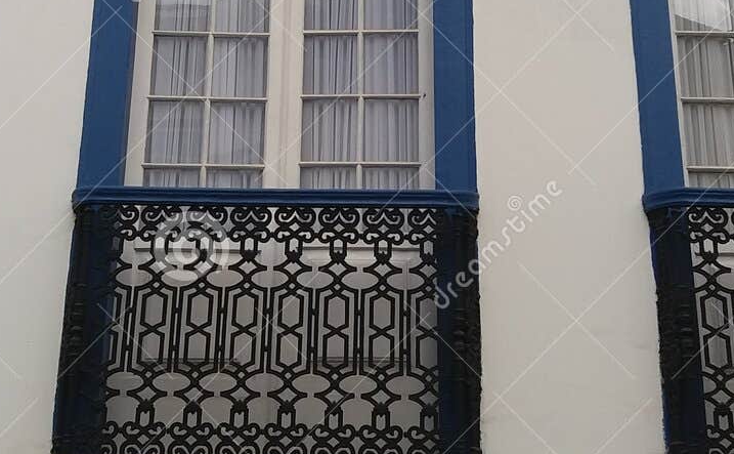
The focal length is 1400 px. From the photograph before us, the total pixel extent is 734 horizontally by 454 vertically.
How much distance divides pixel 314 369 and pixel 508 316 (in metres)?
0.84

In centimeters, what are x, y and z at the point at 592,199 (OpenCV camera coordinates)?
(95, -12, 592)

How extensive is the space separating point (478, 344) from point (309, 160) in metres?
1.20

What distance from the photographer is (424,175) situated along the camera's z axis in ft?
20.2

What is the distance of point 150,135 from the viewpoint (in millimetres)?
6277

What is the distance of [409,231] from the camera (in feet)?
18.7

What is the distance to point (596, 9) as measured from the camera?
20.4 ft

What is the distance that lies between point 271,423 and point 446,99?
1.61 meters

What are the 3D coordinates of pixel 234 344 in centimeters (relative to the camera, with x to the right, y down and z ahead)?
(-53, 47, 564)

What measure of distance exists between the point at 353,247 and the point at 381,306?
10.6 inches

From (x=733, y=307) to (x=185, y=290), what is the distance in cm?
217

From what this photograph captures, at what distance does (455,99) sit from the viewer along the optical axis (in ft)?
19.9

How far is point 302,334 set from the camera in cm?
564

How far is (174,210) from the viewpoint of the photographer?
224 inches

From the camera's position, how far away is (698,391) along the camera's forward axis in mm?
5536

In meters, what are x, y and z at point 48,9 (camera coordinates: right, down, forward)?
(-1.43, -0.97, 6.22)

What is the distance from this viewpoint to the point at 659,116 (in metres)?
6.06

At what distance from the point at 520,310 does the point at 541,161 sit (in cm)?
66
